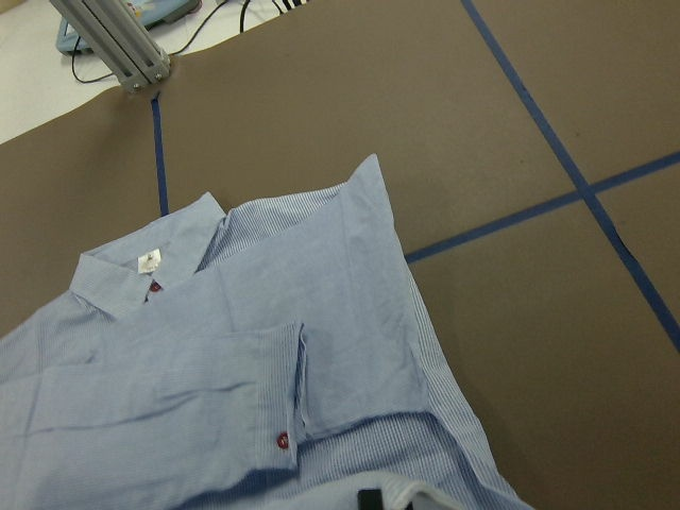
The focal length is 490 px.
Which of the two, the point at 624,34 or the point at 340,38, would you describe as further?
the point at 340,38

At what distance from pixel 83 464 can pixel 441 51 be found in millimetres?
537

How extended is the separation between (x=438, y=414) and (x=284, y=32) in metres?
0.50

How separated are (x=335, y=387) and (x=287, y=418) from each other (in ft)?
0.15

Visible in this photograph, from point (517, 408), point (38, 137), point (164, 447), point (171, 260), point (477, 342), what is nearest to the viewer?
point (517, 408)

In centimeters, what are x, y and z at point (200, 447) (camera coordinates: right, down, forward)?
(-11.8, 16.2, 41.0)

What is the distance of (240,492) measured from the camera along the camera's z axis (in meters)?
0.39

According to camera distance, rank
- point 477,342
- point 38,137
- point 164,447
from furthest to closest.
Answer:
point 38,137 > point 164,447 > point 477,342

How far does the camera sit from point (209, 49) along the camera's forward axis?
0.66 metres

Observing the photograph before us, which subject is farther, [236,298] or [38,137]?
[38,137]

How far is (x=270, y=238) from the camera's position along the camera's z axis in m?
0.49

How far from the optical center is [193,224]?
0.53 m

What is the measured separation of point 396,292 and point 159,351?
0.750ft

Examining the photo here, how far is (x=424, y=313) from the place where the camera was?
1.334 ft

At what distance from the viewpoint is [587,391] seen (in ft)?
1.16

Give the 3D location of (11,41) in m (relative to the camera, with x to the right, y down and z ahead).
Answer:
(-0.706, -0.452, 1.043)

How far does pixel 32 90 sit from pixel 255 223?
0.72m

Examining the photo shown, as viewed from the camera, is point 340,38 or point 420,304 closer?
point 420,304

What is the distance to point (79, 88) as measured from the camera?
35.13 inches

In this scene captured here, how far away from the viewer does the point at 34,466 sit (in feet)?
1.45

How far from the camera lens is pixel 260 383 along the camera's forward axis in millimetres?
424

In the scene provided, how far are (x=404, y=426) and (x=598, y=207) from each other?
0.791ft

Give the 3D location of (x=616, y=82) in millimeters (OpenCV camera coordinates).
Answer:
(257, -160, 457)
